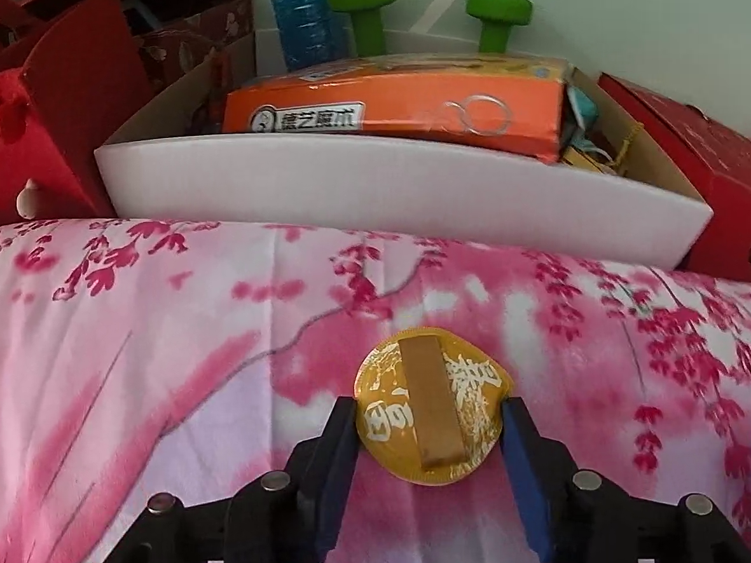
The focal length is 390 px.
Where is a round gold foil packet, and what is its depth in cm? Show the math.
Position in the image: (479, 382)
Endpoints: (363, 363), (491, 448)
Apparent span = √((491 − 363)² + (448 − 363)²) = 154 px
True span ≈ 4.8 cm
Depth = focal length × true span ÷ apparent span = 390 × 4.8 ÷ 154 = 12.2 cm
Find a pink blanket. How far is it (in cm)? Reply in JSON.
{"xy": [115, 363], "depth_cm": 12.4}
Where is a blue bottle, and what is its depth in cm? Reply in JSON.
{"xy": [313, 39], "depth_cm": 33.4}
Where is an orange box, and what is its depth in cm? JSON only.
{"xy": [493, 101], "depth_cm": 18.0}
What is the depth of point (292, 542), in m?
0.064
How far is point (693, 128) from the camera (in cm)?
33.2
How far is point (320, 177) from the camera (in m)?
0.190
